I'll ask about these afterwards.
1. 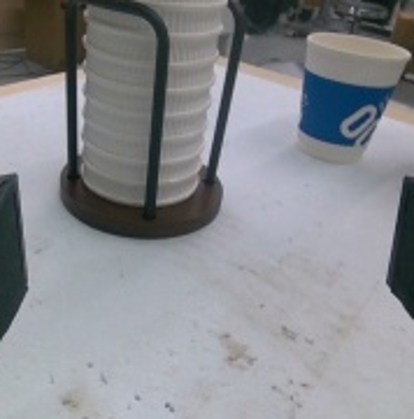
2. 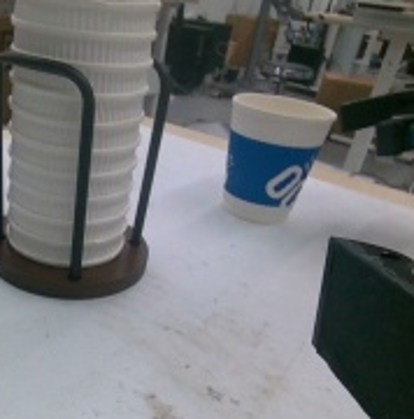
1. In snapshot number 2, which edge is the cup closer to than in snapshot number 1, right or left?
Left
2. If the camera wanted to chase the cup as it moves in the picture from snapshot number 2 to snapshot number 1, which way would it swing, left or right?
Right
